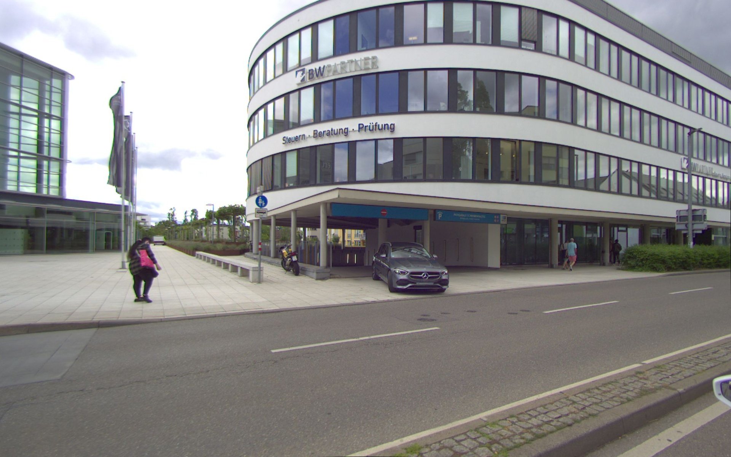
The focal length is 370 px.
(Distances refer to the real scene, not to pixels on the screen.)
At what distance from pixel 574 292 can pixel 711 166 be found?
1325 inches

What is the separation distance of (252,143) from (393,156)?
12205 mm

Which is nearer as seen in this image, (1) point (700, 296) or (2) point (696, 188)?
(1) point (700, 296)

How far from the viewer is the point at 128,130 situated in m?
23.5

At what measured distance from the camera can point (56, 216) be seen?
5205cm

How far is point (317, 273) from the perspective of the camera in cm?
1439

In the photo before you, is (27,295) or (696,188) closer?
(27,295)

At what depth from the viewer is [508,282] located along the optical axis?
42.9ft

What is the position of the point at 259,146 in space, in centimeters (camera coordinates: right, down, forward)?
(-765, -577, 2644)

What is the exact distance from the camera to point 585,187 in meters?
23.2

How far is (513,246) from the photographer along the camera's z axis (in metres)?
24.2

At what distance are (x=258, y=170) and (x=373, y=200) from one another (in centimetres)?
1411

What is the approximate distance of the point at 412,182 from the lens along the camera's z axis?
20.6 meters

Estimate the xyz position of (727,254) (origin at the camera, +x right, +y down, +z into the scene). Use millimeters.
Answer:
(23881, 1499, 24892)

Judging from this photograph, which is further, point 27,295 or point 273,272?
point 273,272

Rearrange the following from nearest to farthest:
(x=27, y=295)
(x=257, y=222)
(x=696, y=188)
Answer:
(x=27, y=295) < (x=257, y=222) < (x=696, y=188)

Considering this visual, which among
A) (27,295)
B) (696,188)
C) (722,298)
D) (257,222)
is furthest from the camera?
(696,188)

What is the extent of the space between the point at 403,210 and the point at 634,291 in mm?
8655

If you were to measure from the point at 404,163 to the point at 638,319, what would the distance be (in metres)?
19.7

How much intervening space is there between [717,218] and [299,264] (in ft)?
127

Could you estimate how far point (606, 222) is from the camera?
29.5 meters

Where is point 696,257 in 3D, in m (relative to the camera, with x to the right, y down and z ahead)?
(19.62, 1.52, 22.43)

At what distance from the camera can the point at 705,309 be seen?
26.1 feet
